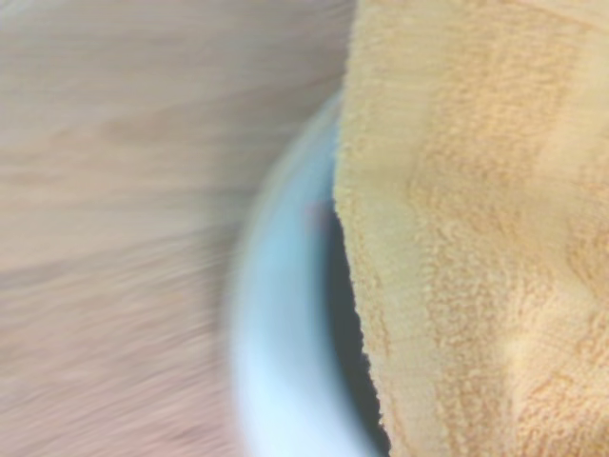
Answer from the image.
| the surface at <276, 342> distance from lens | 21.4 centimeters. |
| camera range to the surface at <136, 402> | 22.4 centimeters. |
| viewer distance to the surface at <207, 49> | 22.3 centimeters. |
